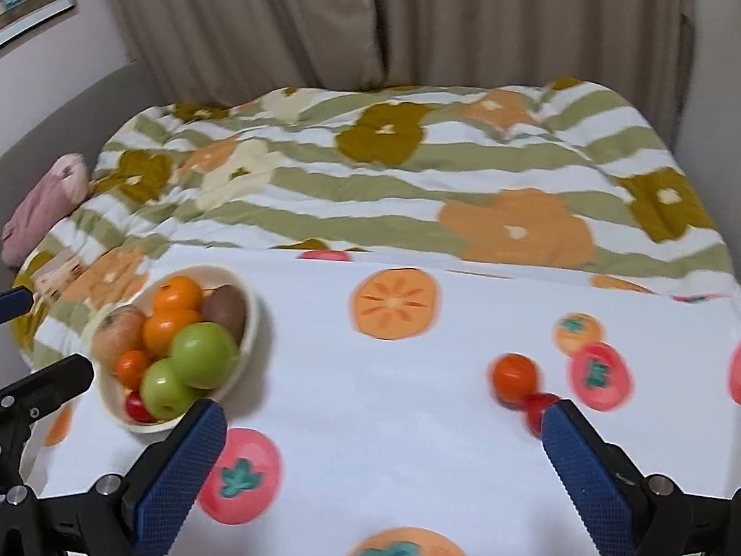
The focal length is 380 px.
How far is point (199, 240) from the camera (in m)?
0.800
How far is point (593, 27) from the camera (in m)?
0.834
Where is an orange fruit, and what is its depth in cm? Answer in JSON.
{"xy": [395, 304], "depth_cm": 34.9}
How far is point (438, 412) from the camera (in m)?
0.276
